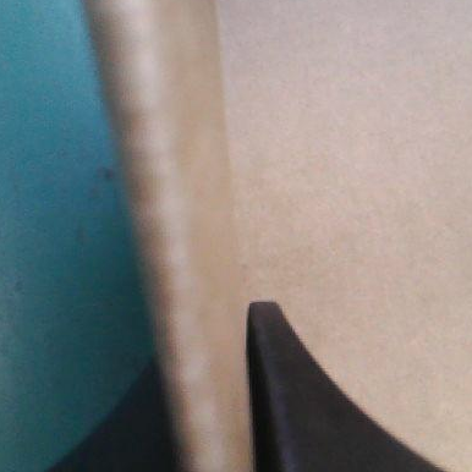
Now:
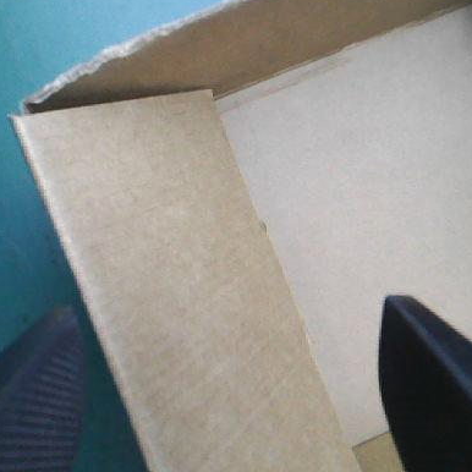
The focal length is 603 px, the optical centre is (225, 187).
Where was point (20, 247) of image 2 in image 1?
[70, 51]
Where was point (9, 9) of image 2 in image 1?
out of view
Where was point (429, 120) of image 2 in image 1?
out of view
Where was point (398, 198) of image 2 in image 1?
out of view
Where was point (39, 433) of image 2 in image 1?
on the gripper
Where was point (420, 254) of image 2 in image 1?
out of view
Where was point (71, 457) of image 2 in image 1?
on the gripper
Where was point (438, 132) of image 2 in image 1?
out of view
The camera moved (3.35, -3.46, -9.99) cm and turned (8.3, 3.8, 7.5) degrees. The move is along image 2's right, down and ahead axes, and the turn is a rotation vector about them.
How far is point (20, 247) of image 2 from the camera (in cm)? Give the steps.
Same point in image 1: (70, 51)
Lens distortion: small
Corrected for the turn = (70, 51) rotated by (-8.3, -3.8, -7.5) degrees = (19, 162)
Parallax in y = 162 - 247 = -85 px
Pixels from centre = 162 - 187 = -25 px
Depth = (focal length * move down - pixels from centre * move ahead) / parallax = (603 * (-3.46) - (-25) * (-9.99)) / (-85) = (-2086.38 - 249.75) / (-85) = -2336.13 / (-85) = 27.5 cm
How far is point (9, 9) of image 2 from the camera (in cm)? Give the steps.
Same point in image 1: out of view, so can't triangulate
Estimated depth ~ 28.5 cm
